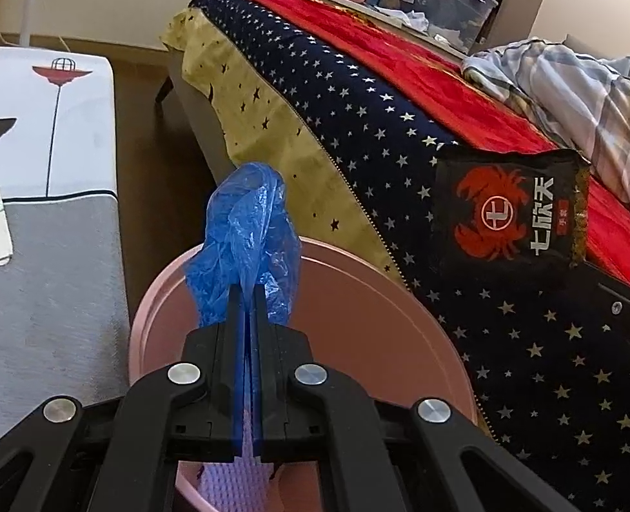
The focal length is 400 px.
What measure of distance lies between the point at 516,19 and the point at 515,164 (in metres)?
2.648

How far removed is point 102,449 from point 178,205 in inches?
35.54

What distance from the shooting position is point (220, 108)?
27.16 inches

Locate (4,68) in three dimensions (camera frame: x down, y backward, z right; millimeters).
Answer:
(-215, -325, -365)

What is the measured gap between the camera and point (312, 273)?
0.348 meters

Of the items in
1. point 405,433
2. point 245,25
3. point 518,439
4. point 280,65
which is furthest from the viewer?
point 245,25

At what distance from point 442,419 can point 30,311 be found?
0.674ft

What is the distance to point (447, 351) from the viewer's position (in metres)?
0.314

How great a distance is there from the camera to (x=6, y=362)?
149 millimetres

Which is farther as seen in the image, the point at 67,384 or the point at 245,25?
the point at 245,25

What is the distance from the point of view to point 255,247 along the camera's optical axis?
12.4 cm

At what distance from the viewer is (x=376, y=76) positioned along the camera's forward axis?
41.3 cm

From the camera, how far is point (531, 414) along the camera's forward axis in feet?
0.815

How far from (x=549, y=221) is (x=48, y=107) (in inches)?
16.69

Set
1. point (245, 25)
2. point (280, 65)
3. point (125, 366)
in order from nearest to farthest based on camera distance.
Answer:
point (125, 366)
point (280, 65)
point (245, 25)

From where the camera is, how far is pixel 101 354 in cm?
18.0

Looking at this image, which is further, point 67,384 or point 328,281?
point 328,281

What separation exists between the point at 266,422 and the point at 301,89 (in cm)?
46.3

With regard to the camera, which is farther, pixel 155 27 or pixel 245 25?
pixel 155 27

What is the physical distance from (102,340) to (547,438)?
0.301 m

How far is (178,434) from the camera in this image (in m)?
0.067

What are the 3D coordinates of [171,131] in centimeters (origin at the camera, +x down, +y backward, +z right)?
(-37.3, -110.5, -43.2)

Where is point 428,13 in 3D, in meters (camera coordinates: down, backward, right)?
(-1.348, -1.925, 0.717)
